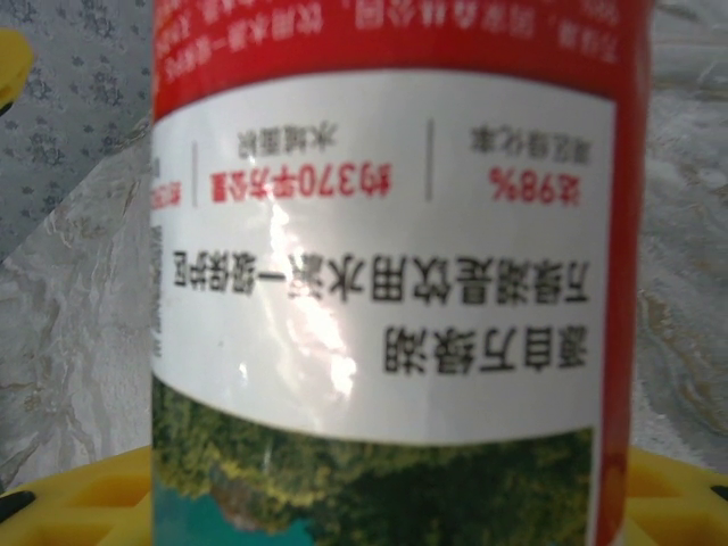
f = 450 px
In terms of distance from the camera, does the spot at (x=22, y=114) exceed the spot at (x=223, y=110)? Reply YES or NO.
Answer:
YES
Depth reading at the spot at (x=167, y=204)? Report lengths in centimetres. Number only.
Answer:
5.5
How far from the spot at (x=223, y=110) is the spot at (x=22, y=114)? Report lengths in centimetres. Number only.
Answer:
67.7
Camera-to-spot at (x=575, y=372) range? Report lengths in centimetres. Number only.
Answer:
5.0
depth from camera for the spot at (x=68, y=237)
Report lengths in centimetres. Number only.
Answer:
52.8
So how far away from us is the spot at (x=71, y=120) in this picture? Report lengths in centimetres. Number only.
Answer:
59.4
